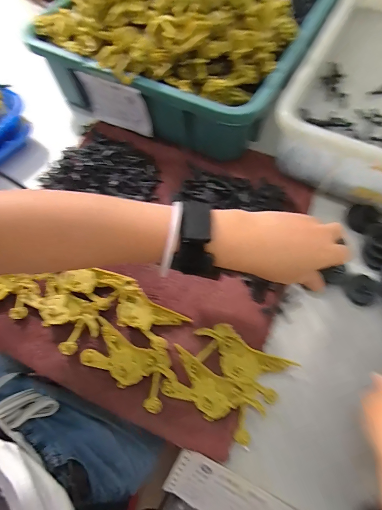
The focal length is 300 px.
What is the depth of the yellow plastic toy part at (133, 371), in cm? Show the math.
Edge pixels: (80, 357), (162, 404)
Real span ≈ 9.9 cm
Apparent span = √((162 - 80)² + (404 - 357)²) = 95 px
Depth = focal length × real span / apparent span = 300 × 9.9 / 95 = 31.3 cm
